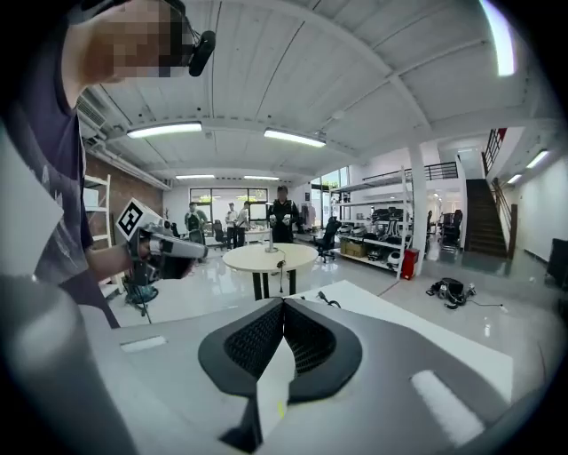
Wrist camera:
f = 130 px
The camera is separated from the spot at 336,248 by 3.79 m.
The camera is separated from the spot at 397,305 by 1.29 m.
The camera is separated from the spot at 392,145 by 2.13 m.
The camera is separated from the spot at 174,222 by 4.34 m.
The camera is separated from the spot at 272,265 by 1.02 m.
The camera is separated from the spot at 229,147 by 2.74 m.
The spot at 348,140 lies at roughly 2.54 m from the camera.
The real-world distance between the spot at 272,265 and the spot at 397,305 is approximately 1.69 m.
